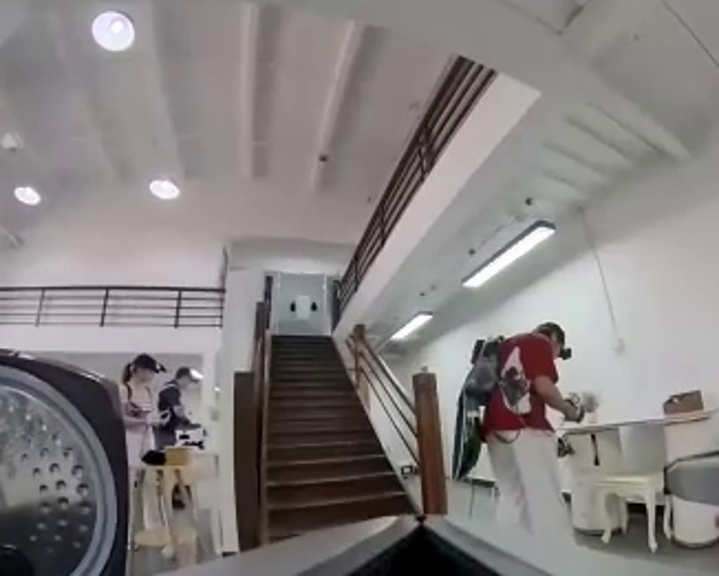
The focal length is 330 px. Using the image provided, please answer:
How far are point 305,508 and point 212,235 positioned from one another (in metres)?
5.768

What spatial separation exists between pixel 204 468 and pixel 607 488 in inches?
105.57

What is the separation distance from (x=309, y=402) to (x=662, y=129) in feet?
14.089

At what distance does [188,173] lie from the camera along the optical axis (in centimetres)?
665.6

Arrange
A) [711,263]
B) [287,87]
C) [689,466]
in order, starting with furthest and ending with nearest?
[287,87] > [711,263] > [689,466]

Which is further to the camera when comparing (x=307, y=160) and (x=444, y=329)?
(x=307, y=160)

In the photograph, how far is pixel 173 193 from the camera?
5913mm

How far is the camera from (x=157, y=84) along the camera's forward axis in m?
4.622

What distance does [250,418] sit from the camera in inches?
85.11

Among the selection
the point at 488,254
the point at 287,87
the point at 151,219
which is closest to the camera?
the point at 488,254

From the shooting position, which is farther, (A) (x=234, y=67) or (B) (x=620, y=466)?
(A) (x=234, y=67)

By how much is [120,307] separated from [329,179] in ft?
15.799

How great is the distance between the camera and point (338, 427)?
3.530 m

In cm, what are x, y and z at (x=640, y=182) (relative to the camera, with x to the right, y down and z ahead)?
(202.4, -88.8, 193.4)

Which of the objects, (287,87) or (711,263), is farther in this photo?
(287,87)

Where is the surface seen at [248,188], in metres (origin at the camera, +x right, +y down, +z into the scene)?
(-2.359, -2.117, 7.052)

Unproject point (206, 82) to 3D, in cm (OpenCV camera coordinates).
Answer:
(-248.0, -328.7, 492.5)

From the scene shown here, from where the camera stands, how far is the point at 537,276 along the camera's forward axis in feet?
9.899

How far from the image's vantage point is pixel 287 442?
3.170 meters

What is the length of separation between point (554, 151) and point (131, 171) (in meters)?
7.142

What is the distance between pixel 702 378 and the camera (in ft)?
4.262

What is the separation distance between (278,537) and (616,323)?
300.7 cm

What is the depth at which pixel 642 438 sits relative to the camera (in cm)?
154.5
